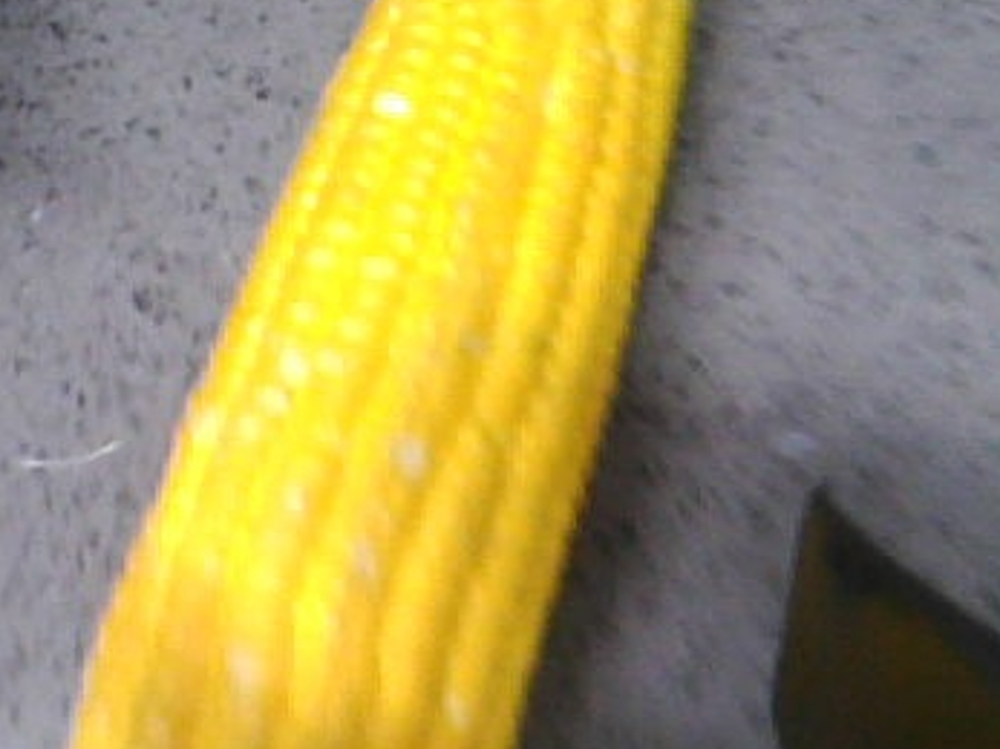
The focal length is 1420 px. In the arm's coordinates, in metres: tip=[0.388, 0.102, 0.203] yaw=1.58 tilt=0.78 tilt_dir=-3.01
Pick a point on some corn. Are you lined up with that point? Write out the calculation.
Corn: at (315, 661)
Spot straight below the gripper: (418, 715)
Offset right in the picture ≈ -0.010 m
Offset up in the picture ≈ 0.006 m
Picture right, in the arm's axes = (cos(yaw), sin(yaw)) = (cos(1.58), sin(1.58)) = (-0.009, 1.000)
Picture up, in the arm's axes = (-sin(yaw), cos(yaw)) = (-1.000, -0.009)
Move = offset right * picture right + offset up * picture up = -0.010 * (-0.009, 1.000) + 0.006 * (-1.000, -0.009) = (-0.006, -0.010) m
Target = tip + move = (0.388, 0.102) + (-0.006, -0.010) = (0.382, 0.092) m
Distance to move = sqrt((-0.006)^2 + (-0.010)^2) = 0.012 m
Lined up (within 0.02 m)? 0.012 < 0.02, so yes
